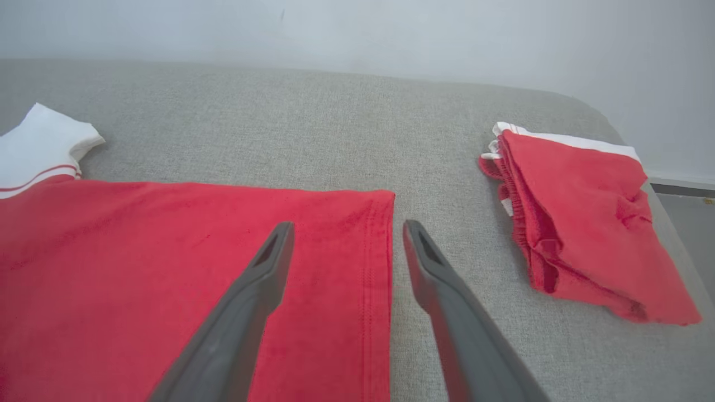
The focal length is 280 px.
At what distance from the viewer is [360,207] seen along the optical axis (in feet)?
0.761

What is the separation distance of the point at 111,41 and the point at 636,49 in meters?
0.883

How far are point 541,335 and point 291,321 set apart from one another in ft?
0.586

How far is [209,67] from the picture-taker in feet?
1.130

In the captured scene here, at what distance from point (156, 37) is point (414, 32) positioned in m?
0.432

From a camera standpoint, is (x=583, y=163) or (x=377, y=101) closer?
(x=583, y=163)

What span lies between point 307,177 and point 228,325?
7.56 inches

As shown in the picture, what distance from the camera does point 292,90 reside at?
31.9 cm

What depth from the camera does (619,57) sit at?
426 millimetres

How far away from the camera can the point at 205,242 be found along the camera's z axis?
0.689 ft

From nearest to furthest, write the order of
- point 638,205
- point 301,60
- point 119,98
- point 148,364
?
point 148,364
point 638,205
point 119,98
point 301,60

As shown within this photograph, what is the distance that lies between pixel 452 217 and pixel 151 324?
24.1 centimetres

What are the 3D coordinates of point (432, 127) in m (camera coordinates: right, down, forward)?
(0.082, -0.103, 0.295)

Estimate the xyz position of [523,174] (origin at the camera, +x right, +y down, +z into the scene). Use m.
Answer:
(0.126, -0.036, 0.204)

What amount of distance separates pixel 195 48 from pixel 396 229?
0.499m

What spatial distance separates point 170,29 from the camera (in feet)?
1.448

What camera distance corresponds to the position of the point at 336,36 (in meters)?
0.439

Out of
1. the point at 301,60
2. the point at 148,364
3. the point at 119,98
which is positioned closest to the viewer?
the point at 148,364

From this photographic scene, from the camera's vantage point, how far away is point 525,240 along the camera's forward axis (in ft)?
0.667

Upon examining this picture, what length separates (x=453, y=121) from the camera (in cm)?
30.3

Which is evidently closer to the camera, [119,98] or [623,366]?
[623,366]

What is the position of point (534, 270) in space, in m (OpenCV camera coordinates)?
(0.129, 0.035, 0.195)

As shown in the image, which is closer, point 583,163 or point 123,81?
point 583,163
